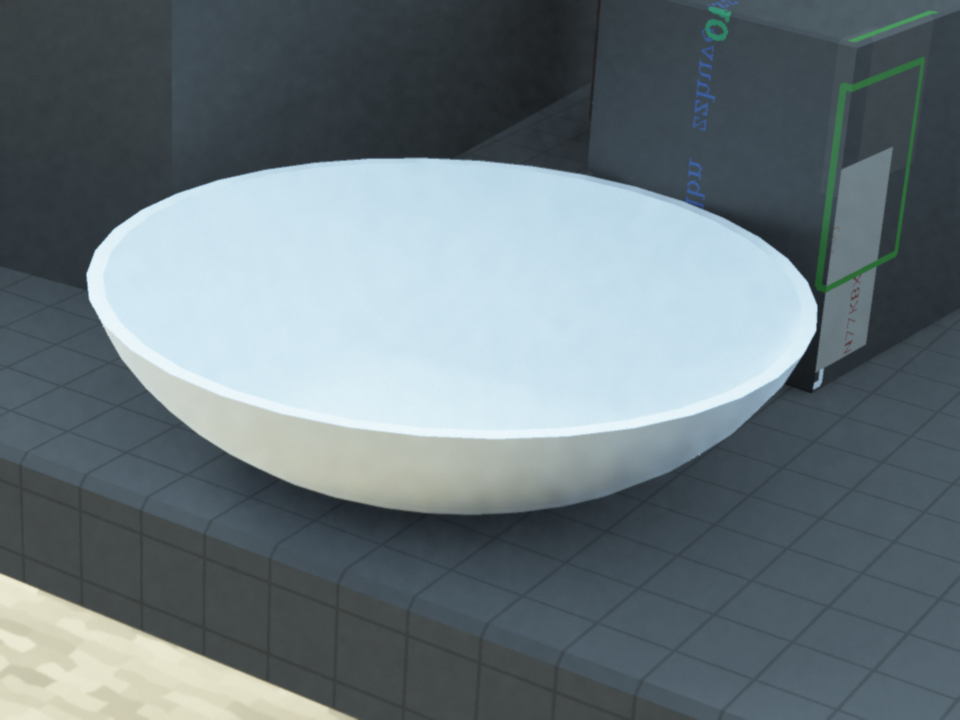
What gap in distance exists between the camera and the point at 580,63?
26.46 inches

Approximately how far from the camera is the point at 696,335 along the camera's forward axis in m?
0.47

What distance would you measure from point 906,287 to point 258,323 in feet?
0.48

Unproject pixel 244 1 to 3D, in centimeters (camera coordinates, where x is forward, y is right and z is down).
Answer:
(50.0, -5.2, -7.9)

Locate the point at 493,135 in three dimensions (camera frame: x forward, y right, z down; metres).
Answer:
(0.630, 0.004, -0.063)

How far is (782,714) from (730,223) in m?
0.14

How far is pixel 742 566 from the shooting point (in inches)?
16.24

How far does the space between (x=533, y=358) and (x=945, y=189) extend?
0.337 ft

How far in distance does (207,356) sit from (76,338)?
0.04 m

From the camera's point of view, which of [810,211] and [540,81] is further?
[540,81]

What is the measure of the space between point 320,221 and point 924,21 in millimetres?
136

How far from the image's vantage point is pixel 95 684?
1654mm

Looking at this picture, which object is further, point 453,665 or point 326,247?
point 326,247

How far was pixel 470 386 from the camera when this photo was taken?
1.535 ft

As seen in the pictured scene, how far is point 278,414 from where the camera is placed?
382mm

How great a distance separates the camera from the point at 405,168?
0.50 meters

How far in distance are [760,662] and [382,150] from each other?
230mm

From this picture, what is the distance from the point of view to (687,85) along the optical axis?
48.0 centimetres

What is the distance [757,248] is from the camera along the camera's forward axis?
466 millimetres

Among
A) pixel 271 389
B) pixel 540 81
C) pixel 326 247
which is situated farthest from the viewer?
pixel 540 81

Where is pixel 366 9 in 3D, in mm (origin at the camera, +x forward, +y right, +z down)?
(549, -28, -85)

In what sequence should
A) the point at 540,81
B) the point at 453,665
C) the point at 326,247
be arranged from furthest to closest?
the point at 540,81 > the point at 326,247 > the point at 453,665
